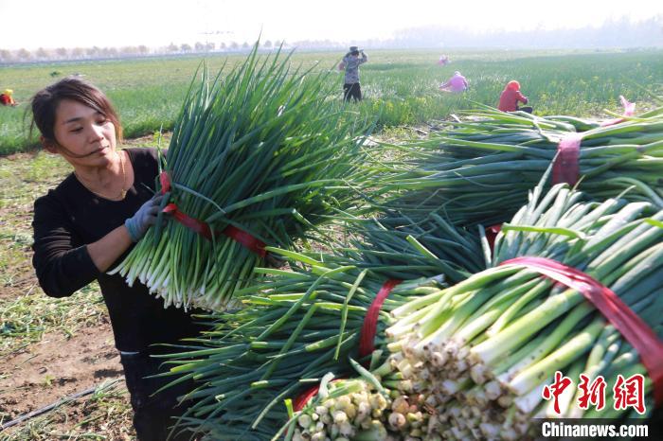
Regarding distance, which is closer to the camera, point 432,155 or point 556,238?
point 556,238

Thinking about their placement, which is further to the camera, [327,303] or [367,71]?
[367,71]

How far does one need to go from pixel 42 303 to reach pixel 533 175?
3.78m

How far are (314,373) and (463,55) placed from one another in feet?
198

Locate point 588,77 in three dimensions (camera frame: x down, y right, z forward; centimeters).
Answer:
(-569, 1020, 1881)

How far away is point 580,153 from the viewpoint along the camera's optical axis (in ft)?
3.96

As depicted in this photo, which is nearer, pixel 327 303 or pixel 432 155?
pixel 327 303

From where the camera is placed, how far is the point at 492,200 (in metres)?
1.30

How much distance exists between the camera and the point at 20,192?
21.4 feet

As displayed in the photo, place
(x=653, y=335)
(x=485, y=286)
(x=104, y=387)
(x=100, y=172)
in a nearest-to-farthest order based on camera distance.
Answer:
(x=653, y=335)
(x=485, y=286)
(x=100, y=172)
(x=104, y=387)

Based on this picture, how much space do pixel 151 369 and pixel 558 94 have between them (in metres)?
13.8

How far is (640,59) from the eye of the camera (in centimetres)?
3294

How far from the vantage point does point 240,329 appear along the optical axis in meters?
1.20

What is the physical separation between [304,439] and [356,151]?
3.45ft

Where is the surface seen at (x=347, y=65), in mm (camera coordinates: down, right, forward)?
(-3220, 325, 9859)

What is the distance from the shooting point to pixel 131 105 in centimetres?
1283

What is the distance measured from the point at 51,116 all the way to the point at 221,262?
3.06ft

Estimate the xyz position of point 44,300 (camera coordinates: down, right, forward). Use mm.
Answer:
(632, -2270, 3744)

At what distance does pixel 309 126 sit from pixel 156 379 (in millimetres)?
1231

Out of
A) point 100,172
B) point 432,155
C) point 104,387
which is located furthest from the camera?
point 104,387

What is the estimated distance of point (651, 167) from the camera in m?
1.10

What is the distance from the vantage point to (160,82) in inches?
1061

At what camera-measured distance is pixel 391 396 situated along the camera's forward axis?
953 mm
